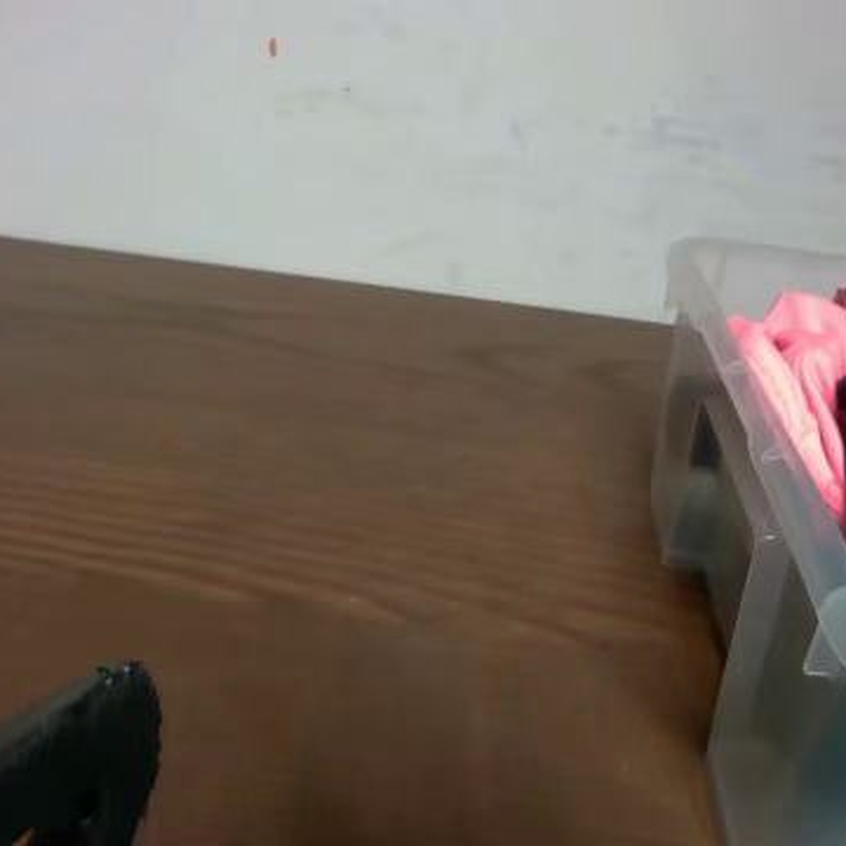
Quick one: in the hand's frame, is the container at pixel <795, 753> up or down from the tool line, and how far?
down by 11.0cm

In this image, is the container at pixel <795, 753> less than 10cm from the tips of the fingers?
no

